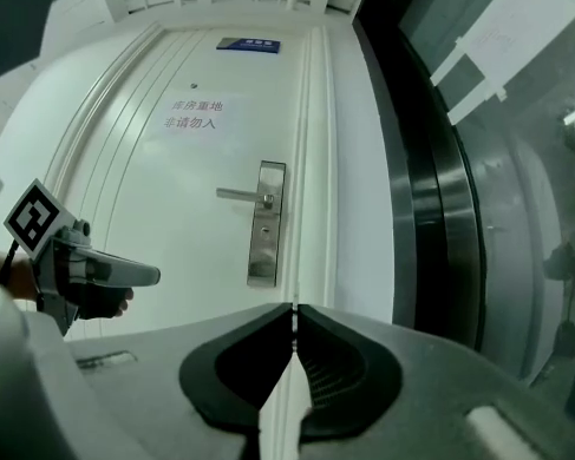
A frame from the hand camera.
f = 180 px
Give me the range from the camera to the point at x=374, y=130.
I'd say 20.2 inches.

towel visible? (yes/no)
no

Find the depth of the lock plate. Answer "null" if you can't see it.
Close to 17.5 inches.

